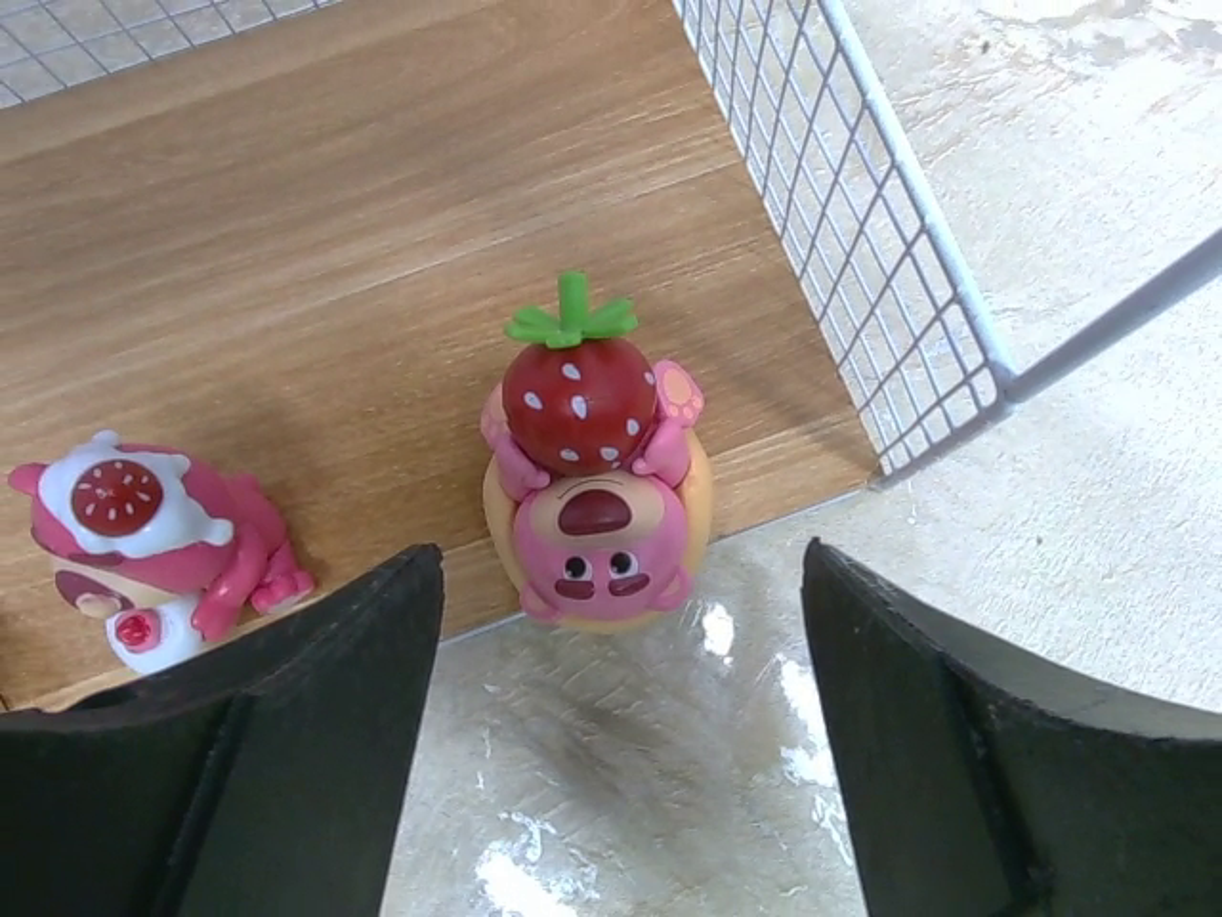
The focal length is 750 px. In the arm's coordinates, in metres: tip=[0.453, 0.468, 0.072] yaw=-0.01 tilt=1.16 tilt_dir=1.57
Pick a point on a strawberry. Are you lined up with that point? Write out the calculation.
Strawberry: at (579, 392)
Where the gripper would land if lowered vertically: (619, 560)
Error right in the image ≈ -0.006 m
Error up in the image ≈ 0.026 m
Image right, in the arm's axes = (cos(yaw), sin(yaw)) = (cos(-0.01), sin(-0.01)) = (1.000, -0.010)
Image up, in the arm's axes = (-sin(yaw), cos(yaw)) = (0.010, 1.000)
Move = error right × image right + error up × image up = -0.006 × (1.000, -0.010) + 0.026 × (0.010, 1.000) = (-0.006, 0.026) m
Target = tip + move = (0.453, 0.468) + (-0.006, 0.026) = (0.447, 0.494) m
Distance to move = √((-0.006)² + 0.026²) = 0.027 m
Lined up (within 0.02 m)? 0.027 ≥ 0.02, so no
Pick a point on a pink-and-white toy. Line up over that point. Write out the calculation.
Pink-and-white toy: at (163, 545)
Where the gripper would land if lowered vertically: (619, 560)
Error right in the image ≈ -0.084 m
Error up in the image ≈ 0.000 m
Image right, in the arm's axes = (cos(yaw), sin(yaw)) = (cos(-0.01), sin(-0.01)) = (1.000, -0.010)
Image up, in the arm's axes = (-sin(yaw), cos(yaw)) = (0.010, 1.000)
Move = error right × image right + error up × image up = -0.084 × (1.000, -0.010) + 0.000 × (0.010, 1.000) = (-0.084, 0.001) m
Target = tip + move = (0.453, 0.468) + (-0.084, 0.001) = (0.369, 0.469) m
Distance to move = √((-0.084)² + 0.001²) = 0.084 m
Lined up before the move (within 0.02 m)? 0.084 ≥ 0.02, so no
